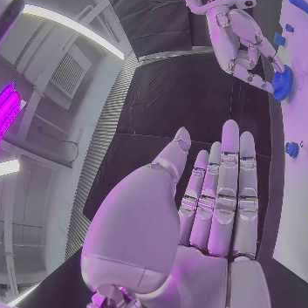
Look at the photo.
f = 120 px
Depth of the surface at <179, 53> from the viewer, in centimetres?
approximately 109.1 centimetres
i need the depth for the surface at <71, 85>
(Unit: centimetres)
approximately 162.5 centimetres
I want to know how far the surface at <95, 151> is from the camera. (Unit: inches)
approximately 51.8 inches
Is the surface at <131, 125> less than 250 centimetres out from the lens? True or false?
true
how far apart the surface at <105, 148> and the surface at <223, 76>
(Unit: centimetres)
approximately 123.8 centimetres
